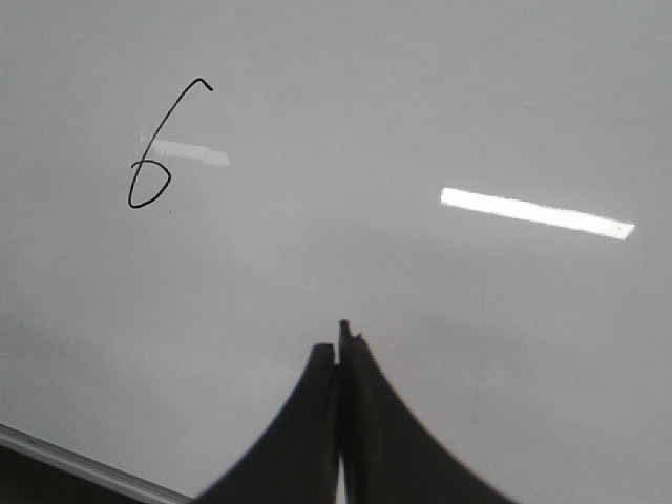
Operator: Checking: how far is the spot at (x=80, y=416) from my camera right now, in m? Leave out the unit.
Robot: 0.446
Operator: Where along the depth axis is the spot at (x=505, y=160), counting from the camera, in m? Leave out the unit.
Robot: 0.352
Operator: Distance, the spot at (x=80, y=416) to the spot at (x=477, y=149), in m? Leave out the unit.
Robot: 0.391
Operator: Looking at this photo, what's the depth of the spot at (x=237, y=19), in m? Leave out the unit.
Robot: 0.405
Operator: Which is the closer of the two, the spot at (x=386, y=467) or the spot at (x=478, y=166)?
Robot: spot at (x=386, y=467)
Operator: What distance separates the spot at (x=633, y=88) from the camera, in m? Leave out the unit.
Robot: 0.331
